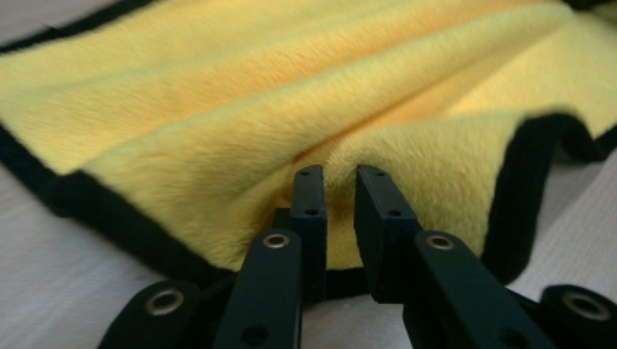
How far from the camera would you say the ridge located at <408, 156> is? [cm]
approx. 11.0 cm
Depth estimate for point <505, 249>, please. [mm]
approx. 107 mm
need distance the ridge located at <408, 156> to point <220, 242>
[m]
approx. 0.068 m
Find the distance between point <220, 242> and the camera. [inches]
approx. 3.7 in
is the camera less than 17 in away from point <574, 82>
yes
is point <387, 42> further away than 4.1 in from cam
yes
